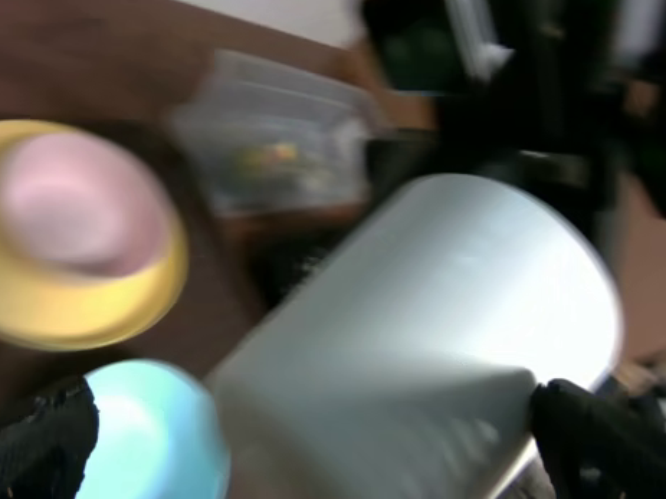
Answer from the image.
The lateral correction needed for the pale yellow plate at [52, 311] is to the left.
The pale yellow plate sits thirty-two centimetres from the camera.
